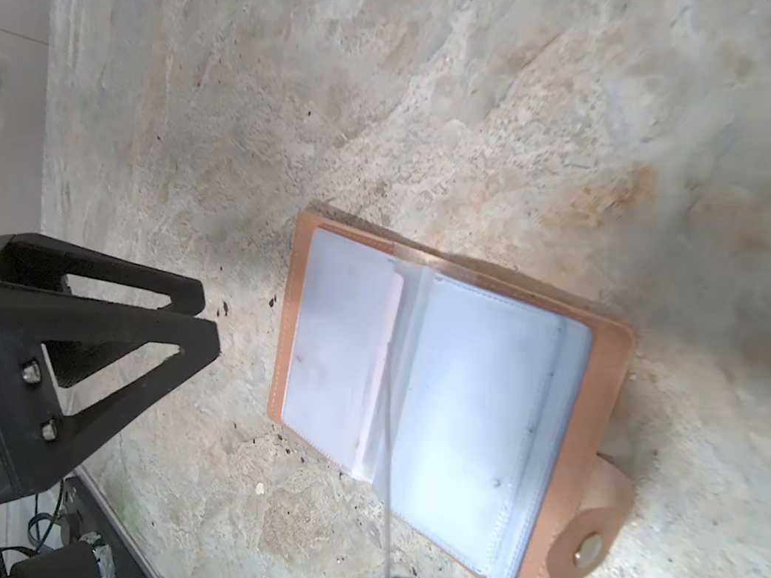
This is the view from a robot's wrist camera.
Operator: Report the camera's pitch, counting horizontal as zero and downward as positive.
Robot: 49 degrees
